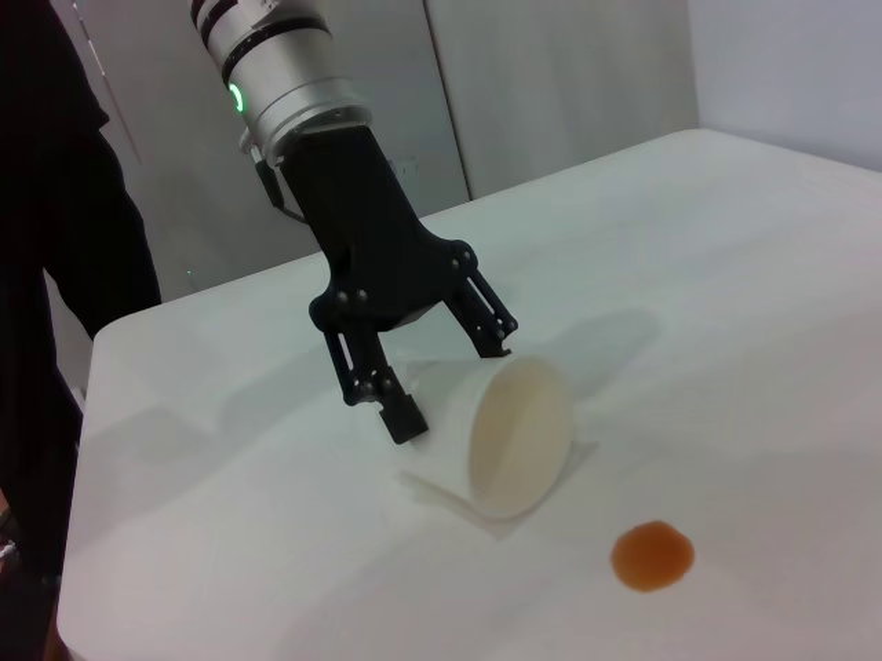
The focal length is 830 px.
Prompt: Could you tell me whether the small round orange-brown stain would fit into a gap 0.02 meters wide? (yes/no)
Response: no

Prompt: Say which is nearer to the lens: the white table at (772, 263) or the small round orange-brown stain.
Response: It looks like the small round orange-brown stain is nearer.

